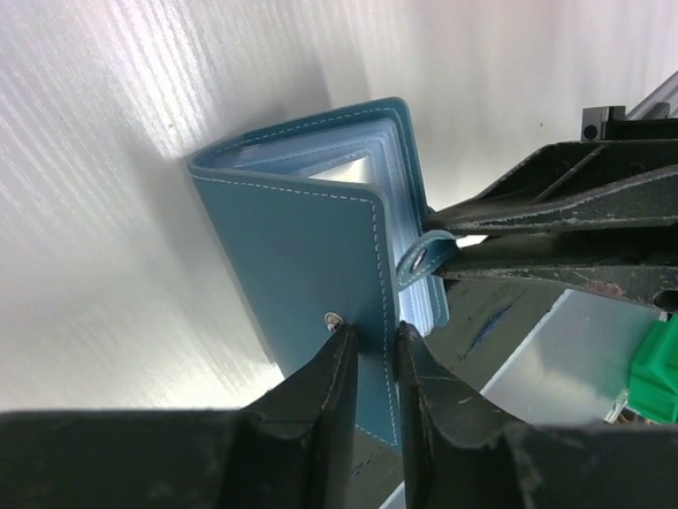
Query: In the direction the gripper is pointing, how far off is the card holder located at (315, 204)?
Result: 1.2cm
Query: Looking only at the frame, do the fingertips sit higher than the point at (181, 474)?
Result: yes
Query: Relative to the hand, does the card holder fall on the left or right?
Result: left
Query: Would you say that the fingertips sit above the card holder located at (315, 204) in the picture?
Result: no
